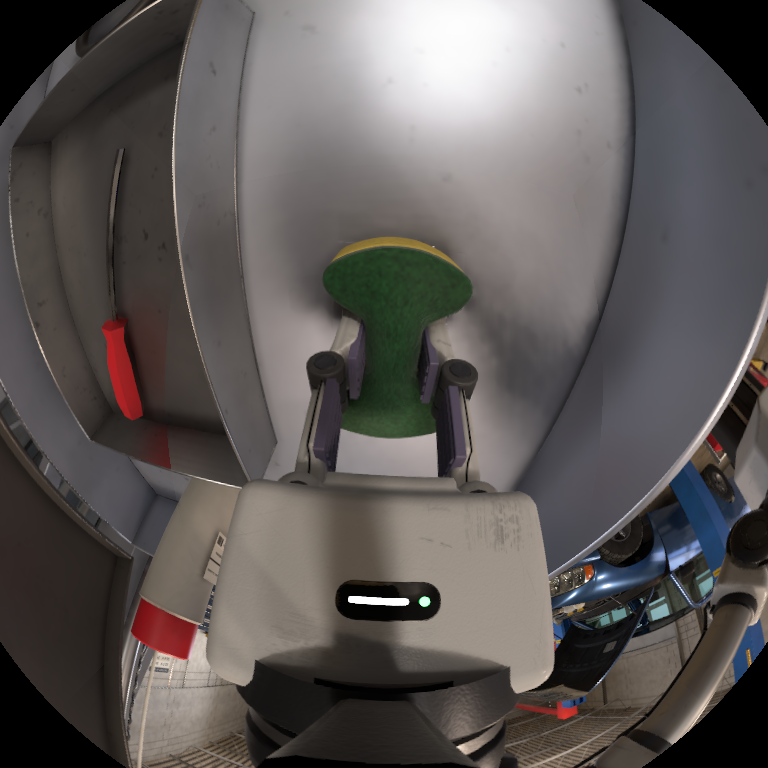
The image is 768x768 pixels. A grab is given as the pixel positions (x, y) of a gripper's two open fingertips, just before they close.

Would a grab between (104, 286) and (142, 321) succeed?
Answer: Yes

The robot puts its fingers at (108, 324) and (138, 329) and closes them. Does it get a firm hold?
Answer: Yes

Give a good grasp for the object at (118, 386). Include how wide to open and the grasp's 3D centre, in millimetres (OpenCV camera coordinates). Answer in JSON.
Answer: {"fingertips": [[108, 312], [133, 316]], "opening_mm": 34, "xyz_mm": [-194, -51, 135]}

